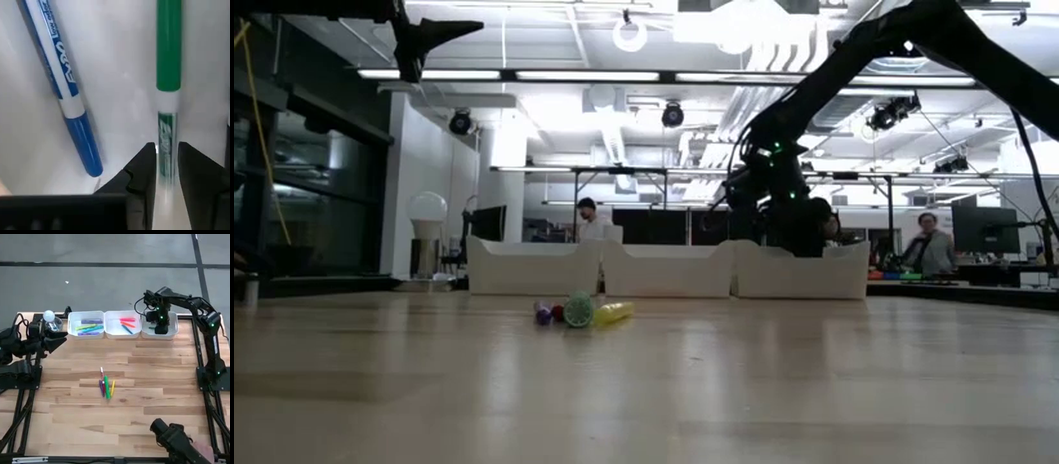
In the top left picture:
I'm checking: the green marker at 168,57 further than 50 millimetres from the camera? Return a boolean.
true
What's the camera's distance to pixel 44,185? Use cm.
About 18.0 centimetres.
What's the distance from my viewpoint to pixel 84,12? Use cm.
Close to 9.5 centimetres.
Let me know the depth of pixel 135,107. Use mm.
116 millimetres or so.
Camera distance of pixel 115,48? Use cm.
10.1 centimetres or so.
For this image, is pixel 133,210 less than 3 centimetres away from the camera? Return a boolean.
false
